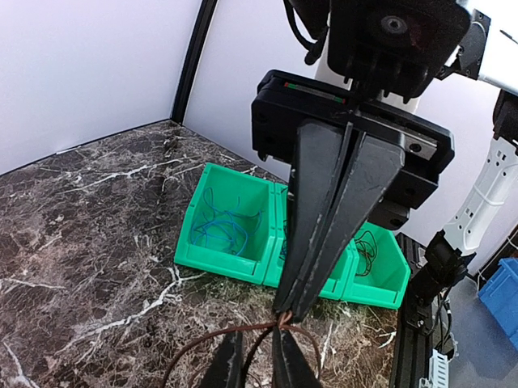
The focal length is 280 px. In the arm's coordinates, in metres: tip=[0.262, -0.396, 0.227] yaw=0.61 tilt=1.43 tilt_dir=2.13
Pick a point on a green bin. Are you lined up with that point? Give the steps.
Green bin: pixel (232, 202)
Spot straight below the gripper: below the picture
Error right in the picture ≈ 0.016 m
Error up in the picture ≈ 0.353 m
Picture right, in the arm's axes = (cos(yaw), sin(yaw)) = (cos(0.61), sin(0.61)) = (0.820, 0.573)
Picture up, in the arm's axes = (-sin(yaw), cos(yaw)) = (-0.573, 0.820)
Move = error right · picture right + error up · picture up = 0.016 · (0.820, 0.573) + 0.353 · (-0.573, 0.820) = (-0.189, 0.299) m
Goal = tip + move = (0.262, -0.396) + (-0.189, 0.299) = (0.073, -0.097) m
Distance to move = √((-0.189)² + 0.299²) = 0.354 m
Lined up (within 0.02 m)? 0.354 ≥ 0.02, so no
